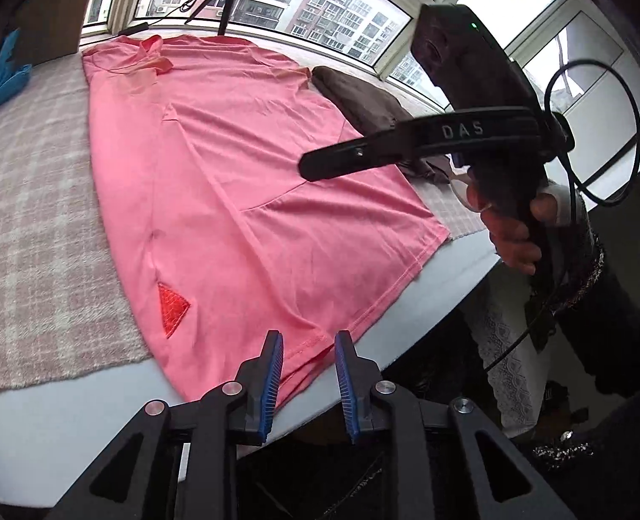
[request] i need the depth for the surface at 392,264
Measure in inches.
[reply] 10.3 inches
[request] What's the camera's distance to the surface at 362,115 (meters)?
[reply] 0.371 meters
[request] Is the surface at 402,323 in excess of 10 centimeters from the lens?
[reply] Yes
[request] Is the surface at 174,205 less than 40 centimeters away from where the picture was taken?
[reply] Yes
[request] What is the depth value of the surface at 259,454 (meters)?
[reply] 0.129 meters
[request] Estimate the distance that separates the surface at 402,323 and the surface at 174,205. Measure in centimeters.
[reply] 22.2 centimeters
